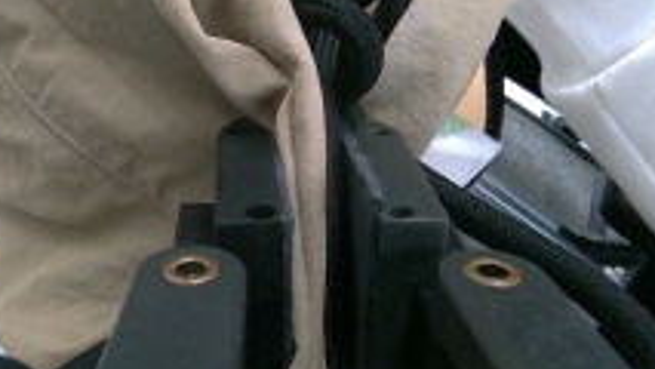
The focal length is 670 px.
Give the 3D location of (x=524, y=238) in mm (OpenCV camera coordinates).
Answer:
(32, 9, 114)

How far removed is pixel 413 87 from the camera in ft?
0.412

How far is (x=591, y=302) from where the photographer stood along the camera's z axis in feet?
0.344

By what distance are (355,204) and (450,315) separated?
2.6 cm

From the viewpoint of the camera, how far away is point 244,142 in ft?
0.335

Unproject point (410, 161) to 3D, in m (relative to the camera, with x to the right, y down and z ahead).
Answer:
(0.012, -0.003, 0.100)

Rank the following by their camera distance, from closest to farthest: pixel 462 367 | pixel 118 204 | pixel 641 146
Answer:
pixel 462 367
pixel 118 204
pixel 641 146

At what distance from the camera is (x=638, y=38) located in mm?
270

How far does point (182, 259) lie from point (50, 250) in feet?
0.226

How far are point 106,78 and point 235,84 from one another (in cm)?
2.8

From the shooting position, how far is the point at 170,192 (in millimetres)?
122

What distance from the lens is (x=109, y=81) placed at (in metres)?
0.113

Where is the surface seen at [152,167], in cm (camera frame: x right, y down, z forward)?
(-3.2, -0.3, 11.8)

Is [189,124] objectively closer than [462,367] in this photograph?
No

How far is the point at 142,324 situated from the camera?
6.6cm

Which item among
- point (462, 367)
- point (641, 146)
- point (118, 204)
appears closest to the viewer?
point (462, 367)

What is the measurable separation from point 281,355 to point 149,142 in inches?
1.90

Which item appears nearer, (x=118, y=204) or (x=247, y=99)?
(x=247, y=99)

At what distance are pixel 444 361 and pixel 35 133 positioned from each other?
0.083m

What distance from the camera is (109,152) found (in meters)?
0.116

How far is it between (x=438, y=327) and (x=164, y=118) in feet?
0.200

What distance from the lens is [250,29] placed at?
0.335 ft
